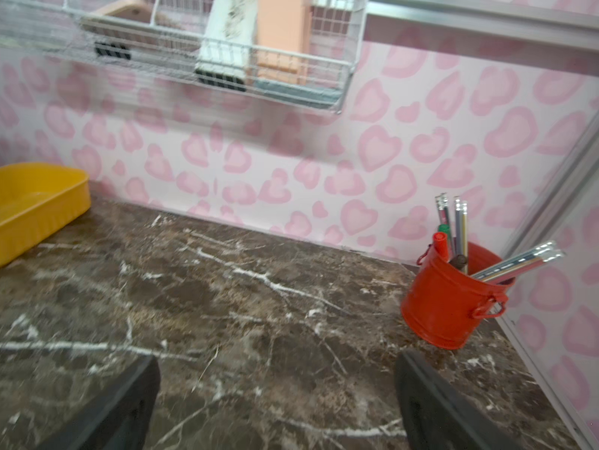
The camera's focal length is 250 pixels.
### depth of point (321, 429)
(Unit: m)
0.256 m

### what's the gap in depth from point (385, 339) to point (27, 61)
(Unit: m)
0.076 m

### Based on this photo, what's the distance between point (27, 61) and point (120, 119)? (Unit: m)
0.200 m

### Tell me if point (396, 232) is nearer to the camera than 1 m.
Yep

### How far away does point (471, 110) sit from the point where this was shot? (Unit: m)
0.431 m

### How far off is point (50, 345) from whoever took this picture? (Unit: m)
0.256 m

